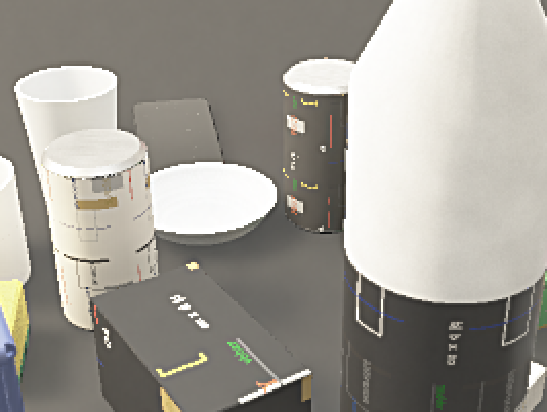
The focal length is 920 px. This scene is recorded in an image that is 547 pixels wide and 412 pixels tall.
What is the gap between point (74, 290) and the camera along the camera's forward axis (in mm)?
594

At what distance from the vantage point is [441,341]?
37.6 cm

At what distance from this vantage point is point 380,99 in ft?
1.132

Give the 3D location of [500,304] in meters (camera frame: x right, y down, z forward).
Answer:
(0.092, 0.040, 0.370)

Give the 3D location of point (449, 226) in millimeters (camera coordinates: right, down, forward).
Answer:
(67, 8, 350)

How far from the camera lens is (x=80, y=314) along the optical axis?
1.977 feet

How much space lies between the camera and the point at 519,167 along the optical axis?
0.341 m

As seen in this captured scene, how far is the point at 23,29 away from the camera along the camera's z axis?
1.177 meters

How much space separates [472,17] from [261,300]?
1.145ft

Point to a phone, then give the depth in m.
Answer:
(177, 134), 0.869 m

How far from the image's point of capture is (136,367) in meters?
0.480

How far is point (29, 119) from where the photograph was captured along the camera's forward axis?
0.680 metres

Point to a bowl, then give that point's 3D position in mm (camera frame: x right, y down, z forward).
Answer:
(209, 201), at (-52, -3, 759)
